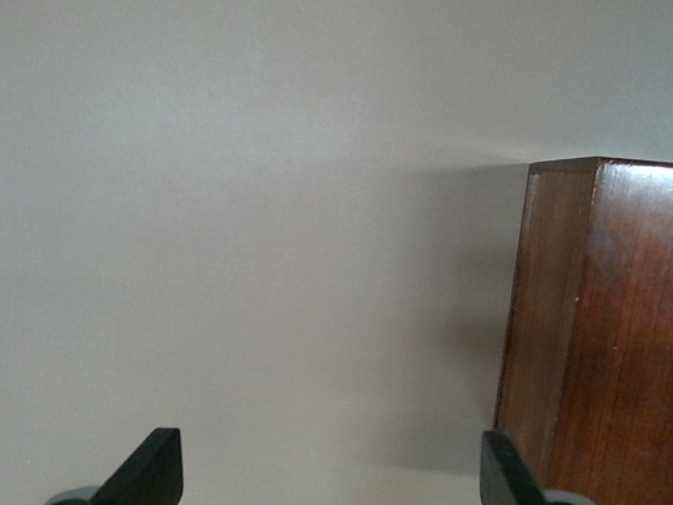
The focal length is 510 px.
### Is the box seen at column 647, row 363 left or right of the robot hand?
Right, that's it.

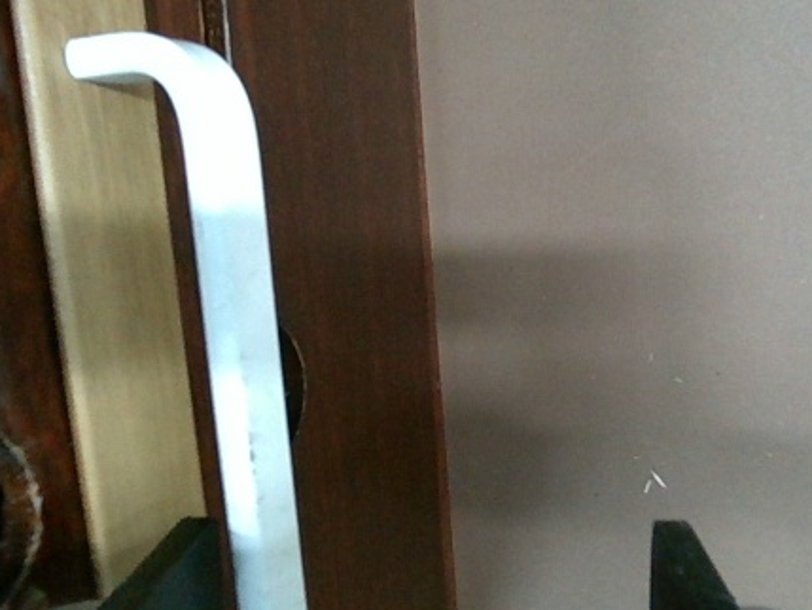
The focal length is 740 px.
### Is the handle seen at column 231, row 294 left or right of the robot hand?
Left, that's it.

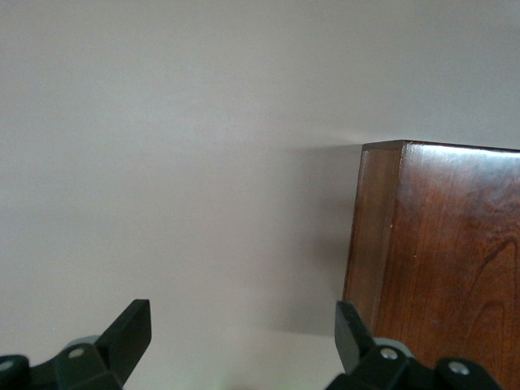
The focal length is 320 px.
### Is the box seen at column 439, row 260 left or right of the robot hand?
Right, that's it.

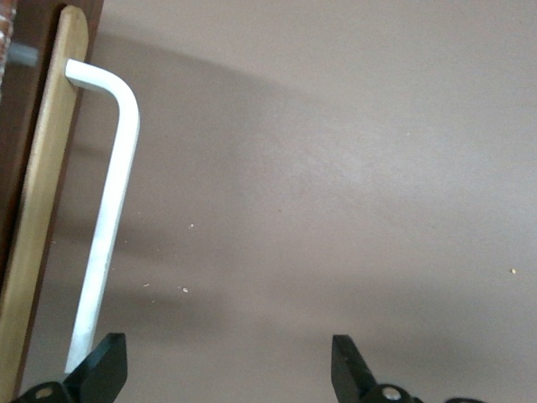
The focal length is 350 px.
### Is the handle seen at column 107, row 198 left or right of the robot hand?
Left, that's it.

